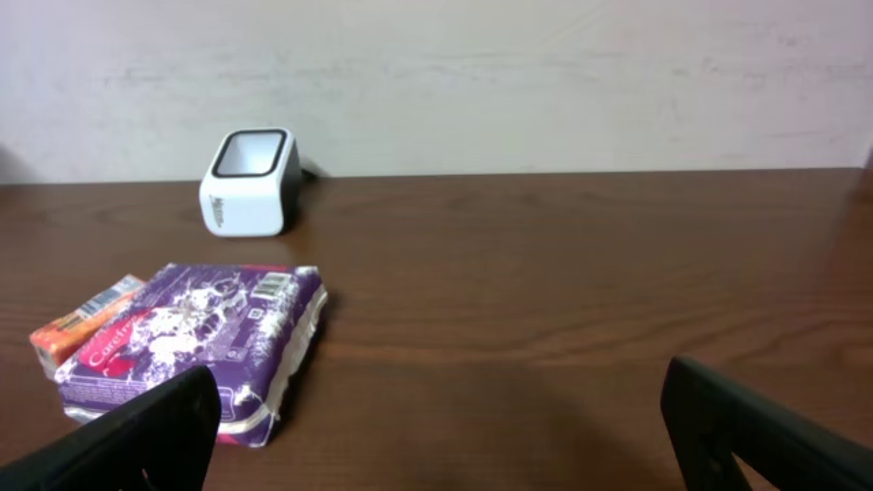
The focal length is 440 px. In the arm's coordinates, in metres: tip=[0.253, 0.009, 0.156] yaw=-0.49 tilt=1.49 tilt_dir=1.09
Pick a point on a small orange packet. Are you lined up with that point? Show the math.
Small orange packet: pixel (59, 338)
Going straight down, the gripper lands: below the picture
Gap right in the picture ≈ -0.249 m
Gap up in the picture ≈ 0.150 m
Picture right, in the arm's axes = (cos(yaw), sin(yaw)) = (cos(-0.49), sin(-0.49)) = (0.882, -0.471)
Picture up, in the arm's axes = (-sin(yaw), cos(yaw)) = (0.471, 0.882)
Move = gap right · picture right + gap up · picture up = -0.249 · (0.882, -0.471) + 0.150 · (0.471, 0.882) = (-0.149, 0.250) m
New position = tip + move = (0.253, 0.009) + (-0.149, 0.250) = (0.104, 0.259) m
Distance to move = √((-0.149)² + 0.250²) = 0.291 m
Lined up (within 0.02 m)? 0.291 ≥ 0.02, so no
